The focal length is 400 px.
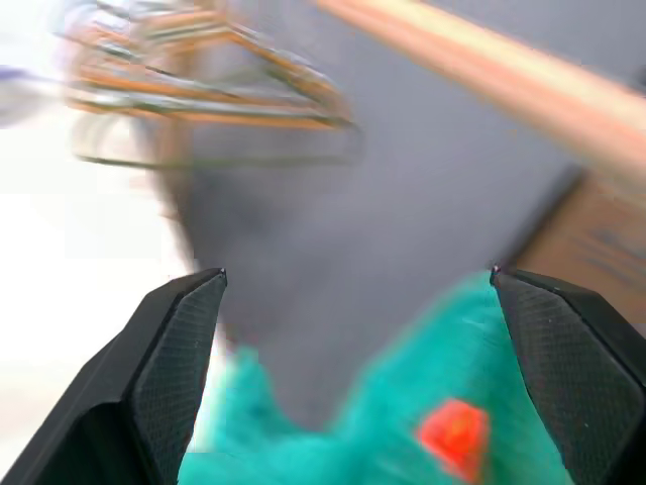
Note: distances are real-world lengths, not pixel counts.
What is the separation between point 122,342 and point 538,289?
0.084m

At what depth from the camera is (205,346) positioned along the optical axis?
0.299ft

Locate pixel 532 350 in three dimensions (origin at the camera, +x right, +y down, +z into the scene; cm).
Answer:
(4.7, 2.4, 8.8)

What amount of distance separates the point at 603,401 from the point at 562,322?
1.6 cm

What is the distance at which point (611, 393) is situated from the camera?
6.5 cm

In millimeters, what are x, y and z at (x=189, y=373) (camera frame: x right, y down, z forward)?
(-26, 26, 79)

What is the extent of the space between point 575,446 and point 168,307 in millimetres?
79

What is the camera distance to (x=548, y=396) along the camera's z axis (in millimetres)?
81

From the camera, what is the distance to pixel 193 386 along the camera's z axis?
3.18 inches

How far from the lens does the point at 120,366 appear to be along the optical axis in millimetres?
64

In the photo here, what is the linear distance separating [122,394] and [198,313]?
0.029 meters

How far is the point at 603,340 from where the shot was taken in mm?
68

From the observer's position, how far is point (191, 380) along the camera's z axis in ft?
0.261

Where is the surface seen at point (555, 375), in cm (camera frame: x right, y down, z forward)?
(4.7, 2.7, 7.9)

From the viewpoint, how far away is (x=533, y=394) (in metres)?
0.088

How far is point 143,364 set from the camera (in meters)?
0.064
